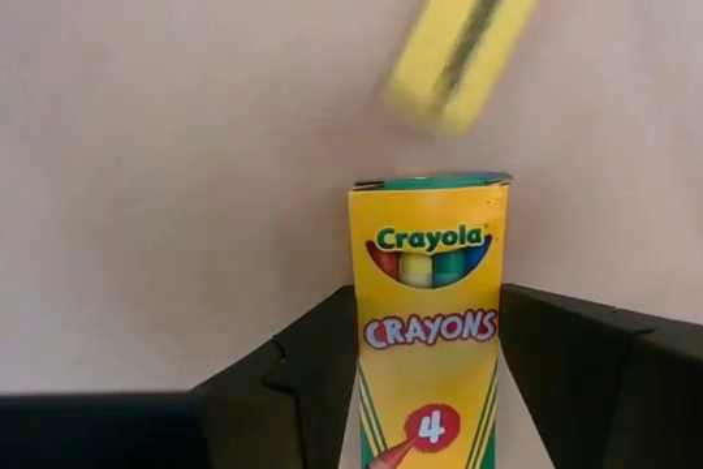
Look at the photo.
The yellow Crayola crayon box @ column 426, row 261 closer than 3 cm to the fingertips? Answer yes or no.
Yes
